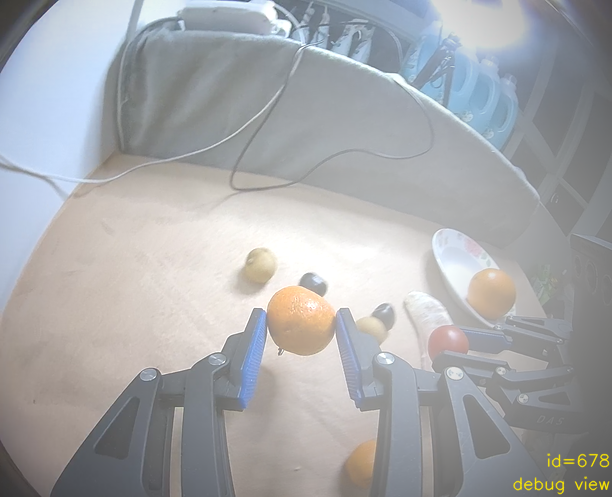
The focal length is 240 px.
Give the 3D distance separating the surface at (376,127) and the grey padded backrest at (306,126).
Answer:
roughly 3.6 inches
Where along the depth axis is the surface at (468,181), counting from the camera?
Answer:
roughly 12.5 inches
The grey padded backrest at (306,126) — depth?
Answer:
roughly 10.6 inches
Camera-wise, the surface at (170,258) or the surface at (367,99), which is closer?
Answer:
the surface at (170,258)
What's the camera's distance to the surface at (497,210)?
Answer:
roughly 14.1 inches
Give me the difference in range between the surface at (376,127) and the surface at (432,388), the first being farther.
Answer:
roughly 8.0 inches
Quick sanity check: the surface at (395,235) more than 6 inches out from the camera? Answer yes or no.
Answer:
yes
